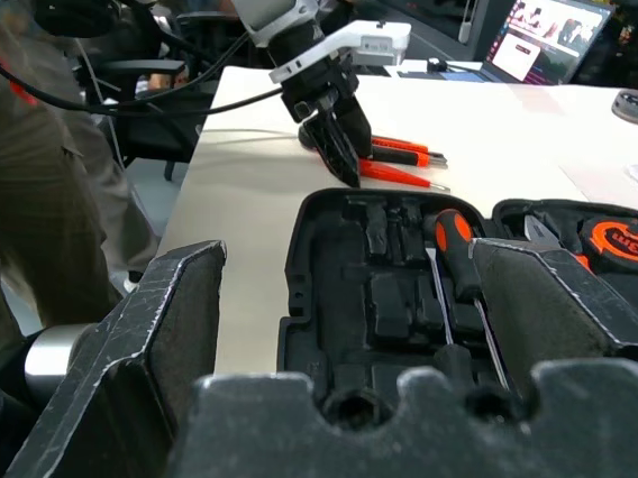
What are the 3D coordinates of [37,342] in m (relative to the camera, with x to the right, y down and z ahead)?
(-0.233, 0.086, 0.362)

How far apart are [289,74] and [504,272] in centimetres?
31.7

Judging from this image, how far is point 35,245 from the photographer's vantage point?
2.486 feet

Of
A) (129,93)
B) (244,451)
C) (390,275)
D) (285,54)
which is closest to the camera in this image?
(244,451)

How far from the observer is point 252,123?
0.511 m

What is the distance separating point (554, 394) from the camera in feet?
0.165

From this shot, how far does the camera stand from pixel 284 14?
34.4 centimetres

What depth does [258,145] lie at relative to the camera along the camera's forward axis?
47.5 cm

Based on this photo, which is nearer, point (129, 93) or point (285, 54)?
point (285, 54)

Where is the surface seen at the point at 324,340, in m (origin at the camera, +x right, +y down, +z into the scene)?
(0.003, 0.060, 0.260)

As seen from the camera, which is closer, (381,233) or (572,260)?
(572,260)

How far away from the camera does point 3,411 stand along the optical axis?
0.927ft

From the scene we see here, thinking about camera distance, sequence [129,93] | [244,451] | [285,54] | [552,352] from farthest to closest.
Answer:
[129,93]
[285,54]
[552,352]
[244,451]

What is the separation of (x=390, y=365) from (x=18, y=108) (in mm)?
652

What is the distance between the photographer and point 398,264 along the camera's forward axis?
31.3 centimetres

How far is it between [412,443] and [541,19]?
1169 millimetres

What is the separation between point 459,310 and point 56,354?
31.4 centimetres

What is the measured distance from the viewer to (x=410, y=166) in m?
0.460

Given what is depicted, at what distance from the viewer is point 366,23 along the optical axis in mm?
364

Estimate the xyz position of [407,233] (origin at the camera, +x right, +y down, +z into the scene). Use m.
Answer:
(0.066, -0.004, 0.334)

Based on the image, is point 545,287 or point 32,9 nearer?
point 545,287

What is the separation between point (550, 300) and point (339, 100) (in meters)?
0.345

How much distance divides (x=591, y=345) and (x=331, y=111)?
0.348 meters
